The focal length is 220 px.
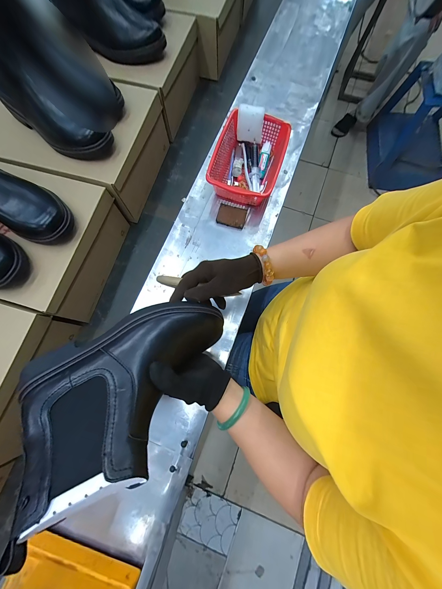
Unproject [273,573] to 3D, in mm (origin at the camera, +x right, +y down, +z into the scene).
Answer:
(230, 1229, 972)

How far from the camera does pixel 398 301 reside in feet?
0.624

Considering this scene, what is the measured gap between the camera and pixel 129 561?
36.7cm

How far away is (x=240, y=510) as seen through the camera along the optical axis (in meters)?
1.031

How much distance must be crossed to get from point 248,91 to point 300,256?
590 millimetres

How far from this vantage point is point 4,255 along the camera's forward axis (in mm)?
351

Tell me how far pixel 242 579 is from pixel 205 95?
186.7cm

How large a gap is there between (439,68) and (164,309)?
171.7 centimetres

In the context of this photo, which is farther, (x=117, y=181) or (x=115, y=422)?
(x=117, y=181)

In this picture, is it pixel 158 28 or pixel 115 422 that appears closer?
pixel 115 422

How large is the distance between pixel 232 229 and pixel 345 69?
2183 millimetres

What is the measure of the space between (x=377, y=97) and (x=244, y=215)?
1.601m

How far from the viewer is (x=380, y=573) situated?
161 mm

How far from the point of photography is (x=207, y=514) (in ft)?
3.392

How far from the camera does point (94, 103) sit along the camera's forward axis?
0.425 metres

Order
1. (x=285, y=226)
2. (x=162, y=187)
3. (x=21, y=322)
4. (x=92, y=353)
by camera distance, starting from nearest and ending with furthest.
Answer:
(x=92, y=353)
(x=21, y=322)
(x=162, y=187)
(x=285, y=226)

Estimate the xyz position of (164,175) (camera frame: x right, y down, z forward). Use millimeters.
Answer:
(-150, -314, 582)

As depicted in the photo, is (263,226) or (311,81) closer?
(263,226)

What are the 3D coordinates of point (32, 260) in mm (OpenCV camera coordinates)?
(-333, -61, 389)

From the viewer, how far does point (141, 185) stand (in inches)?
20.70

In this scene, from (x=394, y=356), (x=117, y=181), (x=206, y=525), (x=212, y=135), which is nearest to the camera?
(x=394, y=356)

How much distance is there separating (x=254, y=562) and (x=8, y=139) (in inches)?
67.27

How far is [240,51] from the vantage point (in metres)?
0.680
